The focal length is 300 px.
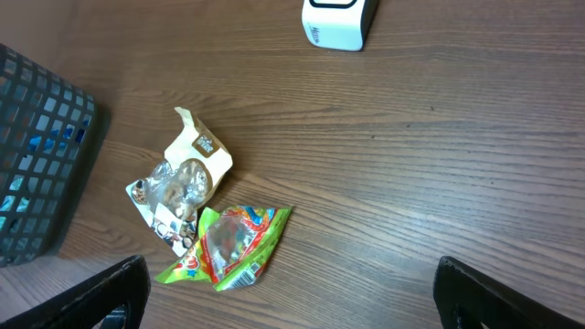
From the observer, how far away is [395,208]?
0.36 m

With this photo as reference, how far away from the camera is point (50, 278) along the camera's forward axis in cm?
58.8

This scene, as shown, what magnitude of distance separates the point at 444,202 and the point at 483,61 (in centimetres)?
18.2

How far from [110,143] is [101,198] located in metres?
0.12

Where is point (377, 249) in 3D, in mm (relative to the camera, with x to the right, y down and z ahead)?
(106, 104, 356)

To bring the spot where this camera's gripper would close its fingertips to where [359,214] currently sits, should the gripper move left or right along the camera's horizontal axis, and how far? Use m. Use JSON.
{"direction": "right", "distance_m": 0.089}

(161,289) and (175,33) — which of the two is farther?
(175,33)

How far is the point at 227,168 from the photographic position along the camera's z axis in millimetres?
442

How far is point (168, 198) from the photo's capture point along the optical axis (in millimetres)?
465

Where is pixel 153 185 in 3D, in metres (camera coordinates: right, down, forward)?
(-0.212, 0.034, 0.459)

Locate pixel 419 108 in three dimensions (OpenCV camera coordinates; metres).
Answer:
(0.166, -0.070, 0.379)

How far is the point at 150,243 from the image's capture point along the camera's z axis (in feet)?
1.66

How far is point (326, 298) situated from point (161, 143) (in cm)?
40.2

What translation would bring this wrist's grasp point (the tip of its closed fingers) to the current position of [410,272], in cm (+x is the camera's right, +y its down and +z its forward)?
(13.8, 9.0, 24.1)

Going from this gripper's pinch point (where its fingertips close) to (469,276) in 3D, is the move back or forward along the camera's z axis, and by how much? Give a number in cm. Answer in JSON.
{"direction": "back", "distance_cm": 1.7}

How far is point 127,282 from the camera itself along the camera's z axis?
8.3 cm

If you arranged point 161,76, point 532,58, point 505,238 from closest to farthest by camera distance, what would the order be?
point 505,238 → point 532,58 → point 161,76

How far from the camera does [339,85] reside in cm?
43.5

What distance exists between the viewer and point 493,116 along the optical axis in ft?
1.12

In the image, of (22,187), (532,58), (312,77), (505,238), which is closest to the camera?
(505,238)

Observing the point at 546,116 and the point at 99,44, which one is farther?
the point at 99,44

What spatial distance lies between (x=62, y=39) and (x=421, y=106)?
0.98m

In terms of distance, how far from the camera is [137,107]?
61.5 centimetres

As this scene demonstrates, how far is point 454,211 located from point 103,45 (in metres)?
0.84

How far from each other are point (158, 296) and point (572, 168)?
566 millimetres

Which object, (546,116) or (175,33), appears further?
(175,33)

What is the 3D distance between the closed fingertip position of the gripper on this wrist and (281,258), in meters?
0.32
